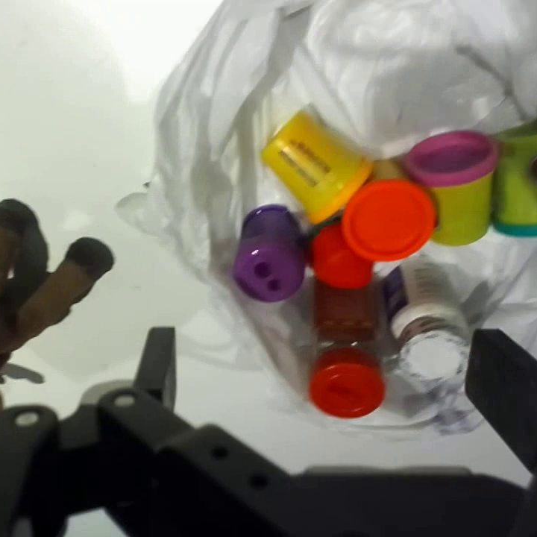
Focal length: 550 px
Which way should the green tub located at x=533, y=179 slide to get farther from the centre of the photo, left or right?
right
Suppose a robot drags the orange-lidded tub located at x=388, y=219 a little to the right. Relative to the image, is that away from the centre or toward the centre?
away from the centre
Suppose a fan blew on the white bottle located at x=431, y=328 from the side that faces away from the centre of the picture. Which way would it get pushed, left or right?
left
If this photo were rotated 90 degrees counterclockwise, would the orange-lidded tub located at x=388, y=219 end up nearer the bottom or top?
top
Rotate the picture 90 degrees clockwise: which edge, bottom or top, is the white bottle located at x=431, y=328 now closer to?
bottom
